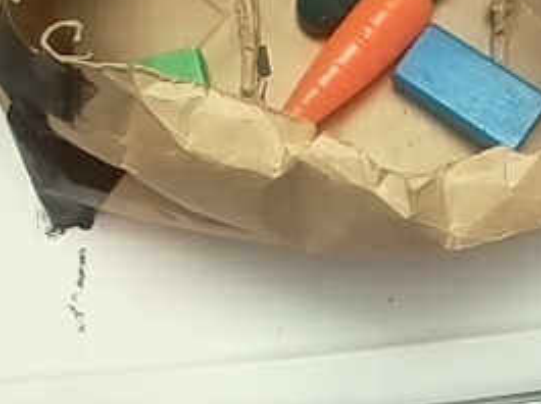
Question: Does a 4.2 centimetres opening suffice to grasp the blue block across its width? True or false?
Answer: True

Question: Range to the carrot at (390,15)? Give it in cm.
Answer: ~28.1 centimetres

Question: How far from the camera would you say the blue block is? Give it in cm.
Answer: ~28.2 centimetres

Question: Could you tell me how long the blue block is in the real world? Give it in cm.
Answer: ~6.1 centimetres

